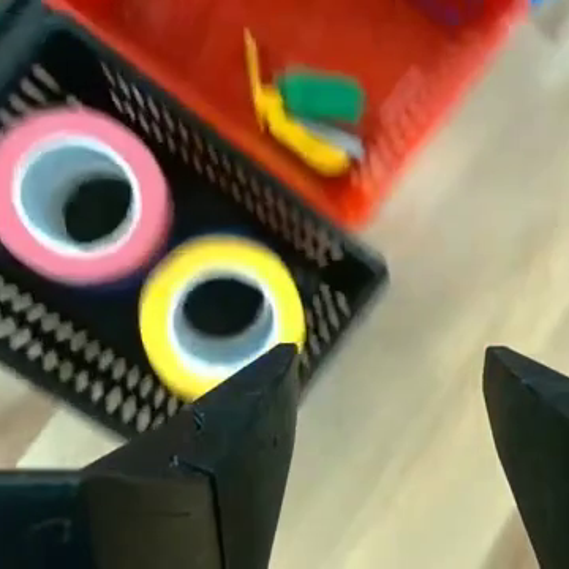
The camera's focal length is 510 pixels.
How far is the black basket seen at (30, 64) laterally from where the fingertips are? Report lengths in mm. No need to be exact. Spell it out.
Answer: one hundred twenty-three millimetres to the left
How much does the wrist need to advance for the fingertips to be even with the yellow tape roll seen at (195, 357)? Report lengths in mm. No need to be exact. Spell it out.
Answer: seventy-six millimetres
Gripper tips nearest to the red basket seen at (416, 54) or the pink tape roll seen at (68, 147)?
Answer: the pink tape roll
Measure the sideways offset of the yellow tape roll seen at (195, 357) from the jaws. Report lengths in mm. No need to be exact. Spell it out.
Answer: sixty-eight millimetres to the left
